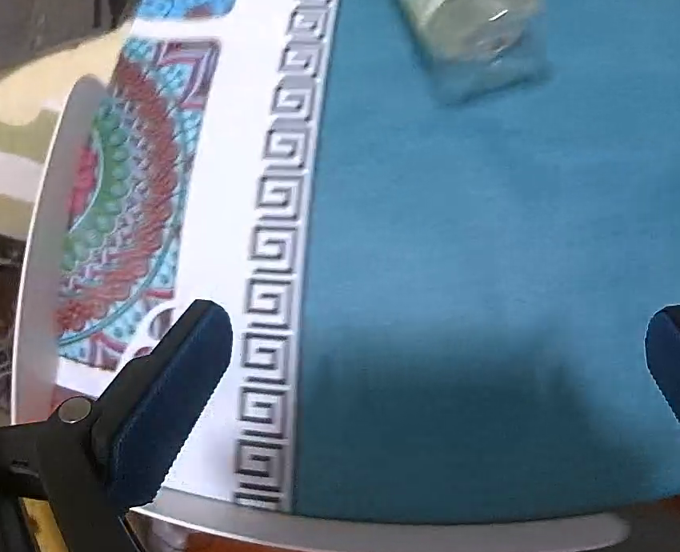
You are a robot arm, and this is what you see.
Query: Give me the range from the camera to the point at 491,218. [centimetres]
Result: 21.5 centimetres.
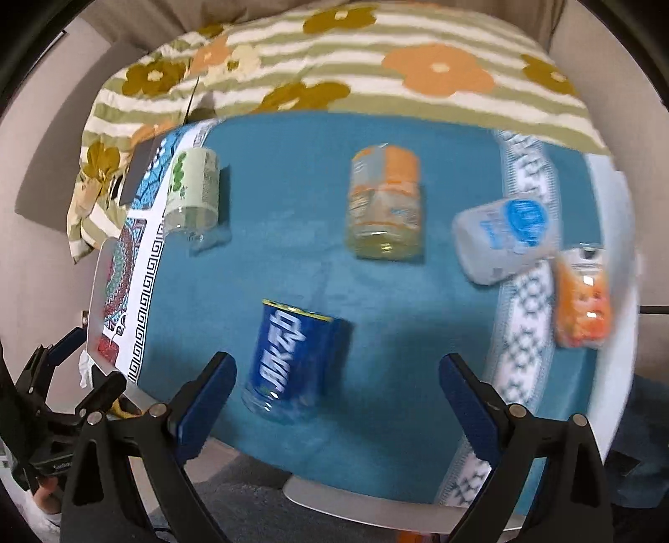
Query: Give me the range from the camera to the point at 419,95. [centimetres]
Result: 43.7 centimetres.
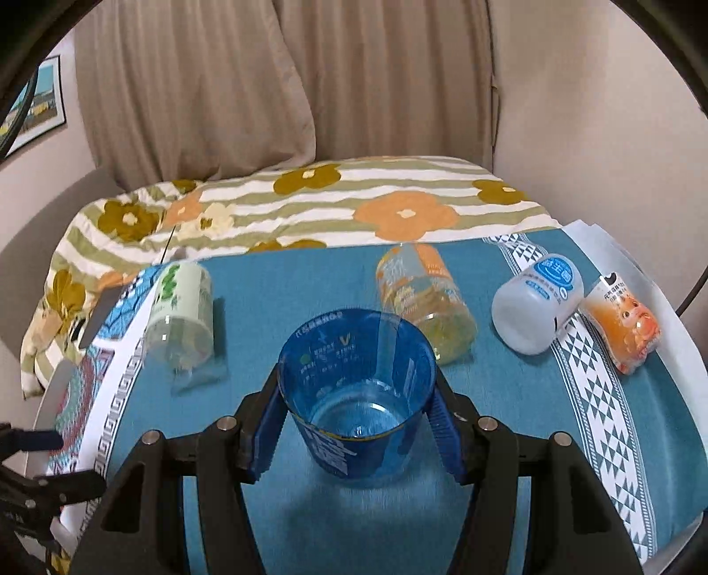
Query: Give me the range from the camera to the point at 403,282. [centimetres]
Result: 18.1 centimetres.
